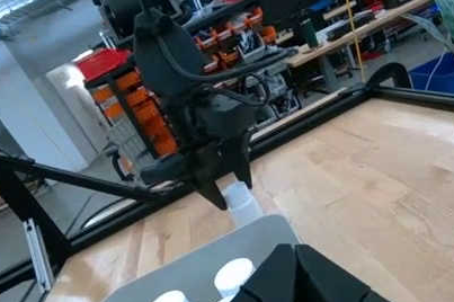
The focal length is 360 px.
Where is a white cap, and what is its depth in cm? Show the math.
Pixel: (234, 273)
Endpoints: (219, 290), (249, 260)
Size in the image = √((249 - 219)² + (290 - 260)²) = 42 px
Actual size ≈ 3.5 cm
Distance = focal length × actual size / size in the image = 360 × 3.5 / 42 = 30.0 cm
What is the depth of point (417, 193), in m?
0.41
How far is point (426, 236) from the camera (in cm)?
34.6
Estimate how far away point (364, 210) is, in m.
0.43
